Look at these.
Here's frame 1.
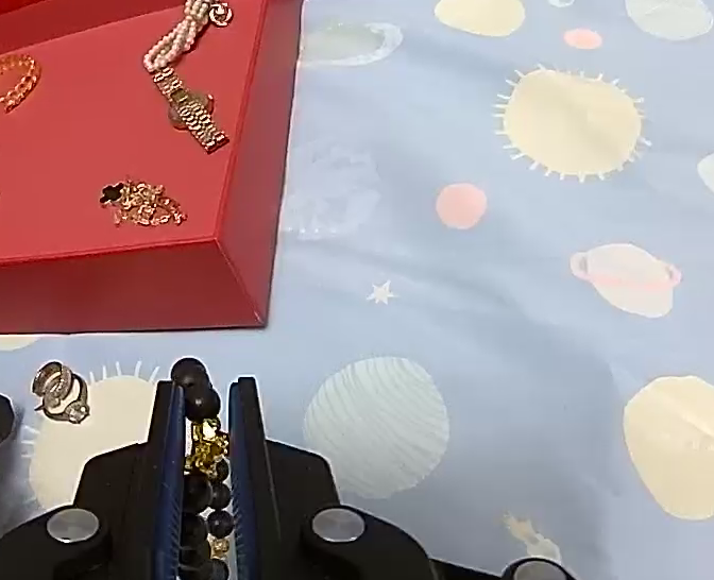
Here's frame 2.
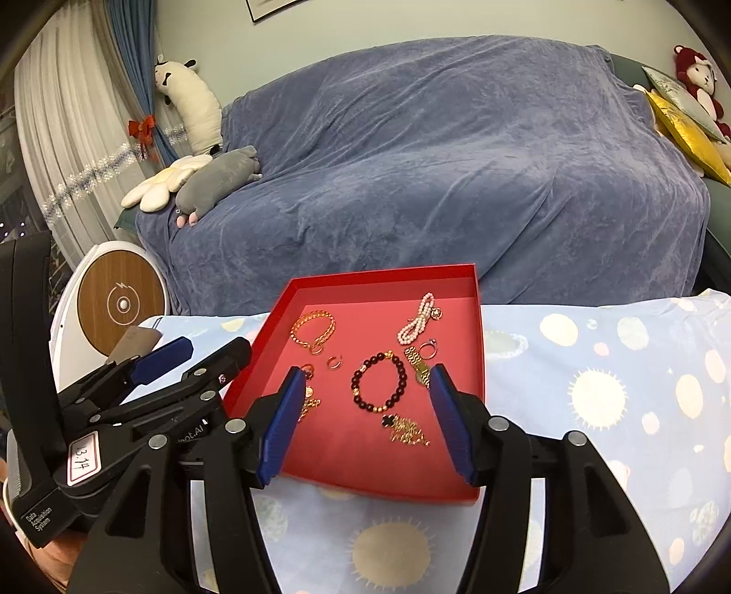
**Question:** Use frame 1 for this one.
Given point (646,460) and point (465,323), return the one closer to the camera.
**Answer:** point (646,460)

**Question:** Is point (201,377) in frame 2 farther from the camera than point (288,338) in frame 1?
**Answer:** nope

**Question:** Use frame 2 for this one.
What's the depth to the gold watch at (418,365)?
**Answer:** 26.9 centimeters

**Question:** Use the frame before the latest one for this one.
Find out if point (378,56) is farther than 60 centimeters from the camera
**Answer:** nope

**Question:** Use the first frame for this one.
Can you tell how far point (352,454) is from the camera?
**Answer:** 20.2 centimeters

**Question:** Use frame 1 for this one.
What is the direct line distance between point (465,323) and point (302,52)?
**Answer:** 17.8 centimeters

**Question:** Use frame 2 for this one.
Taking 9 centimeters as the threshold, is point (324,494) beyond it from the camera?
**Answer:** yep

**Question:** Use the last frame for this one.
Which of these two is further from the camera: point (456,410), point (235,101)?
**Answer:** point (235,101)

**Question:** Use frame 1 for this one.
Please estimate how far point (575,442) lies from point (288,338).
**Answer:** 10.5 centimeters

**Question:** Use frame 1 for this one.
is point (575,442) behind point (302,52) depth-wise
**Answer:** nope

